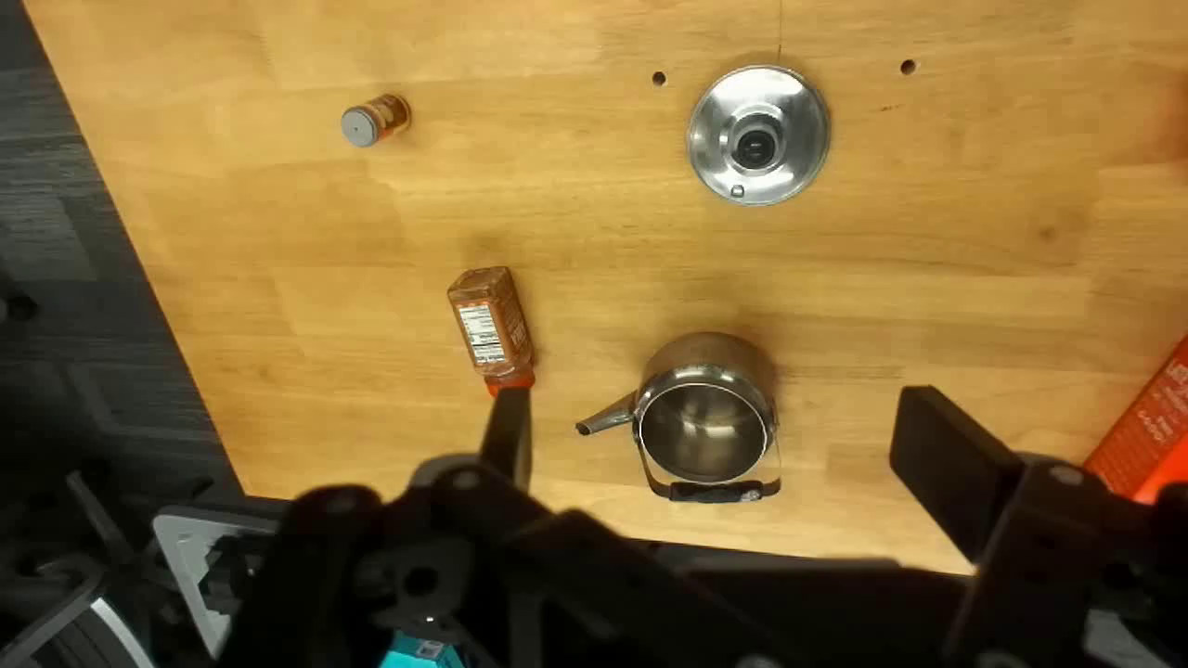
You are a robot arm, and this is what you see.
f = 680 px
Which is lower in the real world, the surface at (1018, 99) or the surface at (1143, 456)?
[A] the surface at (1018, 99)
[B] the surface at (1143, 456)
A
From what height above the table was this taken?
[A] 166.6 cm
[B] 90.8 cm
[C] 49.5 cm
C
